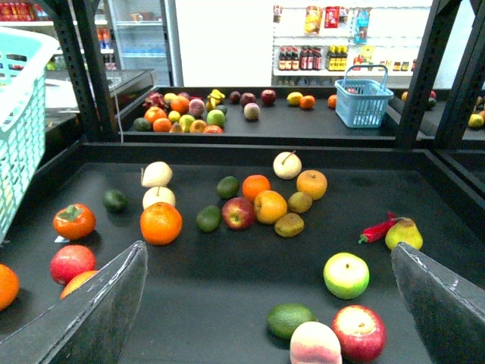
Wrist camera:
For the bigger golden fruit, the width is 9 centimeters.
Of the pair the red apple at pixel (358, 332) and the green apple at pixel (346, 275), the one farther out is the green apple.
